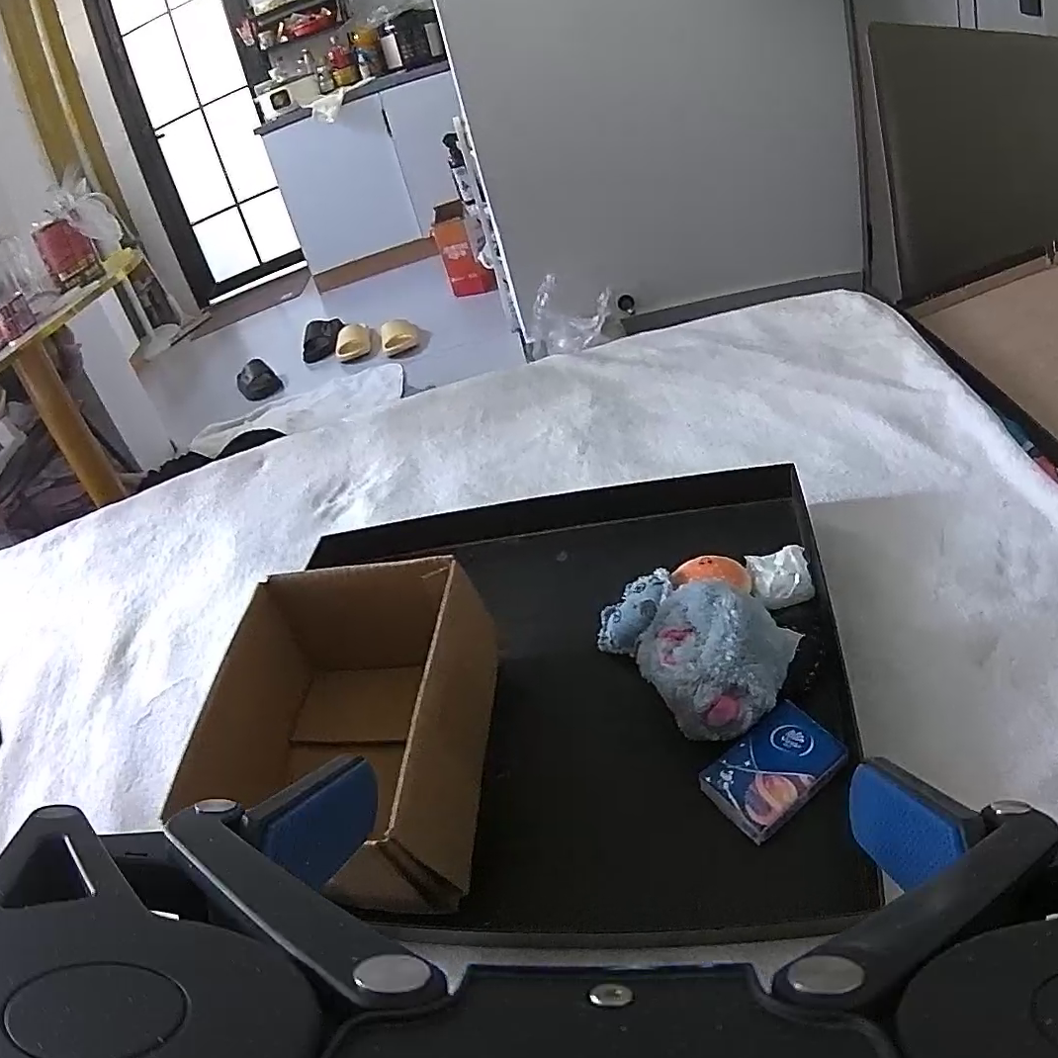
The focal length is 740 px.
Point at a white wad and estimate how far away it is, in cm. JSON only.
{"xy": [781, 575], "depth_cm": 47.1}
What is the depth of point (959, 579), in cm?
46.8
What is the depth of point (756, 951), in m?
0.329
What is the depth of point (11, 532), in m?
1.169
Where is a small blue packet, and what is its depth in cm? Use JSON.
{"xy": [773, 768], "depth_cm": 38.4}
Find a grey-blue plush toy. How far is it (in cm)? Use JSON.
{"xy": [714, 664], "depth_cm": 39.1}
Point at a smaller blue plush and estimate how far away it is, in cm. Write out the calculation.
Pixel: (628, 617)
Endpoints: (607, 653), (655, 570)
Apparent size = √((655 − 607)² + (653 − 570)²) = 96 px
Actual size ≈ 6.4 cm
Distance = focal length × actual size ÷ apparent size = 740 × 6.4 ÷ 96 = 49.3 cm
